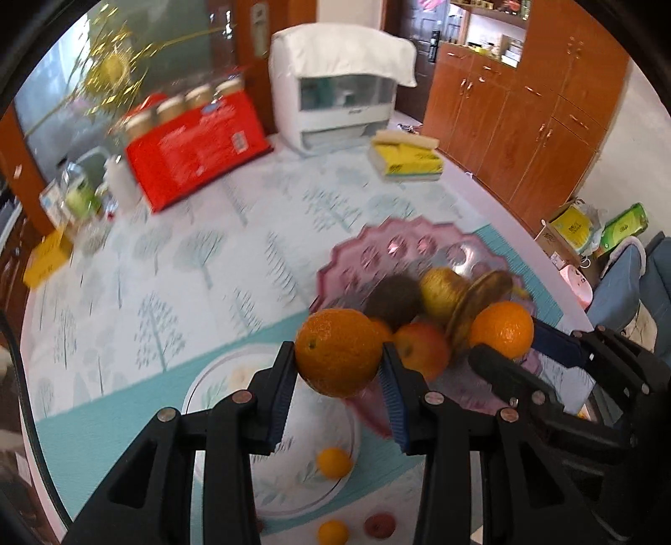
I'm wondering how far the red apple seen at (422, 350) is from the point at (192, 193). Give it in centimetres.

Approximately 49.7 centimetres.

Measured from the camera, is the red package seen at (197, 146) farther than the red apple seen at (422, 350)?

Yes.

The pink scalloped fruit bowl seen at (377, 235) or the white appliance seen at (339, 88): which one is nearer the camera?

The pink scalloped fruit bowl.

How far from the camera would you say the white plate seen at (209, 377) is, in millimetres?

Approximately 266 millimetres.

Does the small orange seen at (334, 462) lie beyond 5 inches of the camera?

Yes.

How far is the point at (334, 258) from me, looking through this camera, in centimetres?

Approximately 28.0 centimetres.

